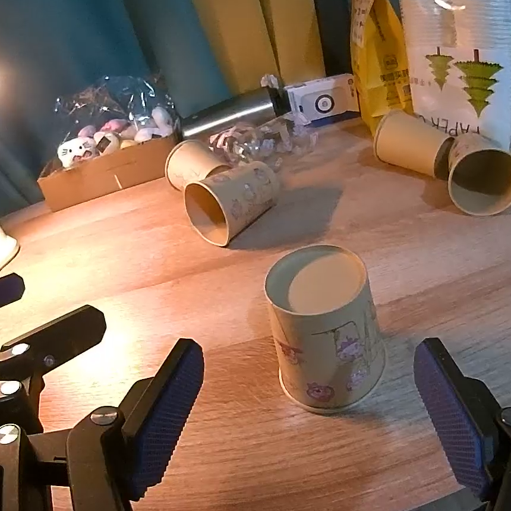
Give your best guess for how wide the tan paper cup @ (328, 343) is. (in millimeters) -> Best guess: 55 mm.
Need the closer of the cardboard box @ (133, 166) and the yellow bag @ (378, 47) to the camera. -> It's the yellow bag.
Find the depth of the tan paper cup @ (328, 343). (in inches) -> Its depth is about 7.0 in.
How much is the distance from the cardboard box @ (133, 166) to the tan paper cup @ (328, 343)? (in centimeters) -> Approximately 47.9 cm.
